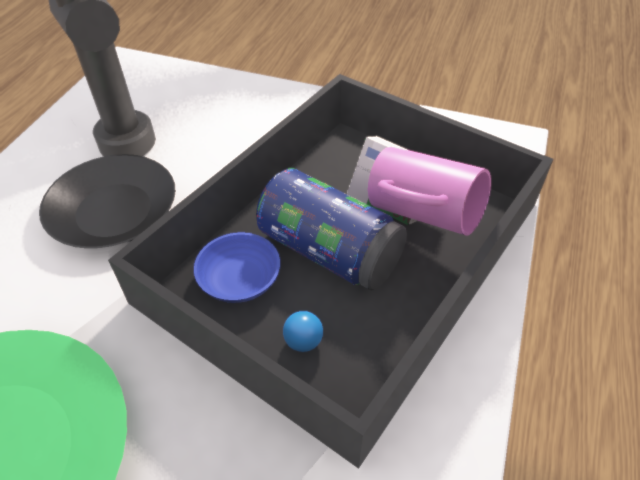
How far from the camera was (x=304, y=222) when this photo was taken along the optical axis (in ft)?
1.942

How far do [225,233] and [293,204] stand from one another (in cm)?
11.8

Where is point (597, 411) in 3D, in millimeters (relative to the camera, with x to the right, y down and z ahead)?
(675, 417, 1375)

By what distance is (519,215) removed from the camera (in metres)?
0.625

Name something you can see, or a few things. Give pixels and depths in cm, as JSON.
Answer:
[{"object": "plate", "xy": [106, 201], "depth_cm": 71.1}, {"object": "bowl", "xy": [237, 267], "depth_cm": 63.6}]

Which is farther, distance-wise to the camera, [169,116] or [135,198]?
[169,116]

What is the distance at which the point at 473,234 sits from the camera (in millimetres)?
671

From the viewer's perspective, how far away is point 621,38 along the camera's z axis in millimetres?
2503

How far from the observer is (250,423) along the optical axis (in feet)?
1.721

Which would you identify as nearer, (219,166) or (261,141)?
(261,141)

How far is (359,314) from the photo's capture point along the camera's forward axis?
0.599 meters

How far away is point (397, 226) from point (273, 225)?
0.135 m

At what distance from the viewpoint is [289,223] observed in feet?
1.971

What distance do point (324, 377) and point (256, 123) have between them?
1.363 feet

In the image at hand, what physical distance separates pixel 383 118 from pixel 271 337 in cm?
34.4

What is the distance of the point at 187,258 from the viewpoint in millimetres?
651

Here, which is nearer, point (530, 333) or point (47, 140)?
point (47, 140)

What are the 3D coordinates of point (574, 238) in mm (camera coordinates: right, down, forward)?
(783, -5, 1740)
